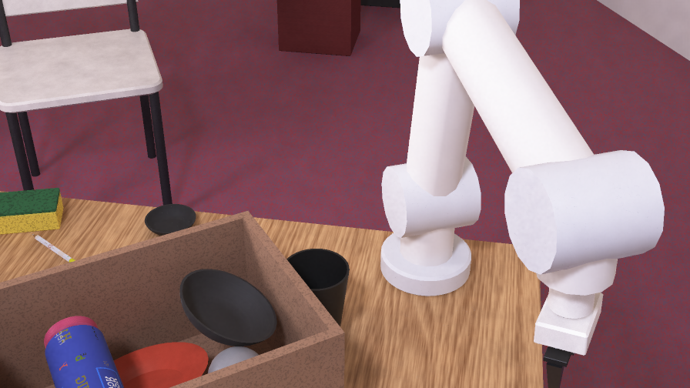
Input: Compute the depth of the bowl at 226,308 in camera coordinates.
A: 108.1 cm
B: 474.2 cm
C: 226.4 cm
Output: A
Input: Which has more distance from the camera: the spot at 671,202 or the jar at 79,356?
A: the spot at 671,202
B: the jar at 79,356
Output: A
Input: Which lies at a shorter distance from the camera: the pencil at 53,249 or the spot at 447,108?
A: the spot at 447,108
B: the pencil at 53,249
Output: A
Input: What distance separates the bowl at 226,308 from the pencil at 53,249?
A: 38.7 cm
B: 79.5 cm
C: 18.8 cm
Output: A
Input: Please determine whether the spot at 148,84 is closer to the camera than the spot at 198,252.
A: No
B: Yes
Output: A
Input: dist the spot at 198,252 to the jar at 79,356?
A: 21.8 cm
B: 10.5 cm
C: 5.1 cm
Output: A
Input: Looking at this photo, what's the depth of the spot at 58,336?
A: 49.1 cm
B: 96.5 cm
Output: B
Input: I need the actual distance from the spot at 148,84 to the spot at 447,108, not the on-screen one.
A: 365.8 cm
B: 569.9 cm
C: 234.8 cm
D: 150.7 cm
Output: D
